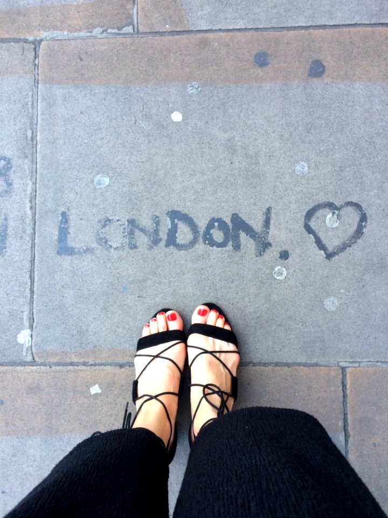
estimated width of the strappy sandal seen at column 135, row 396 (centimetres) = 7.0
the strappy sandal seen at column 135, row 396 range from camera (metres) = 0.759
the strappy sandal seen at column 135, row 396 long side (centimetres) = 23.0
